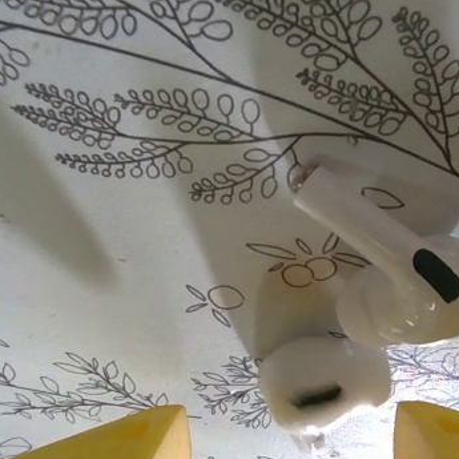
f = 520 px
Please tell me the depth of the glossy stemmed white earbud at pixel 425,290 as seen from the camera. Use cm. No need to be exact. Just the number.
6
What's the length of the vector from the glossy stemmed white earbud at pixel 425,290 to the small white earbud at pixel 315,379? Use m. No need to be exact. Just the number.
0.03
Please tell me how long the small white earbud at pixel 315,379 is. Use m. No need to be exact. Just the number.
0.02
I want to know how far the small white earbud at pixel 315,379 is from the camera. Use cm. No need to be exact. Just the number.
9
